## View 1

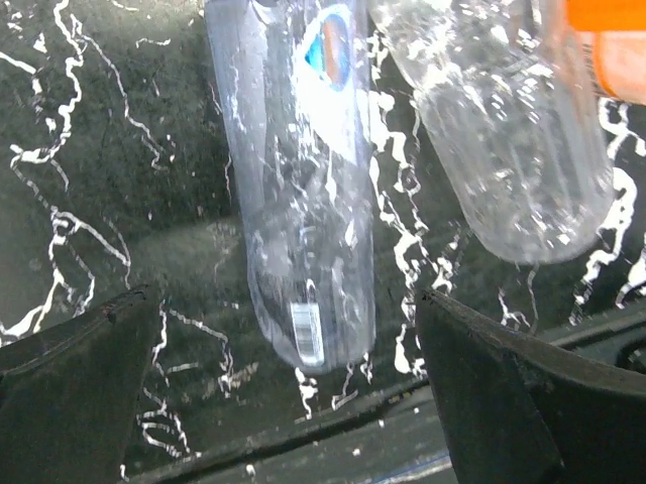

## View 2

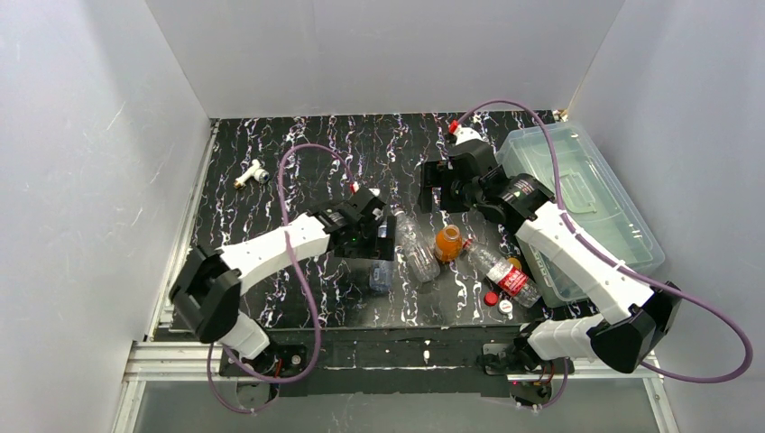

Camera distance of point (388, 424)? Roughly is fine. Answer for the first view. 31 cm.
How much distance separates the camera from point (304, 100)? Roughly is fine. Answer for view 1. 15 cm.
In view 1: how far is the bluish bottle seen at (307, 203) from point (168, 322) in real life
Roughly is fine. 11 cm.
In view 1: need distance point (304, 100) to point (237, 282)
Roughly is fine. 11 cm.
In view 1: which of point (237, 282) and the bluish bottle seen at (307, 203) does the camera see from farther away Point (237, 282).
